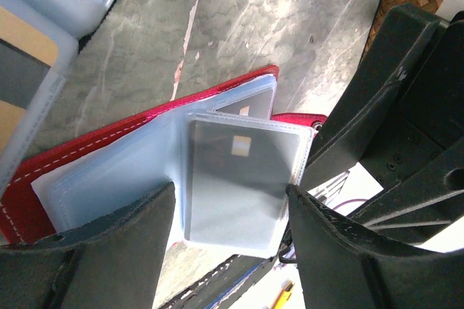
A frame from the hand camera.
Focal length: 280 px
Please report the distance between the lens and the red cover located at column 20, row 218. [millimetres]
Depth: 95 mm.
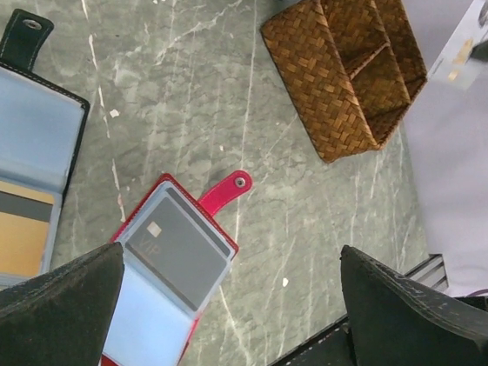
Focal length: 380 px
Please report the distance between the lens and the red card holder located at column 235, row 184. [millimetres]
Depth: 337 mm.
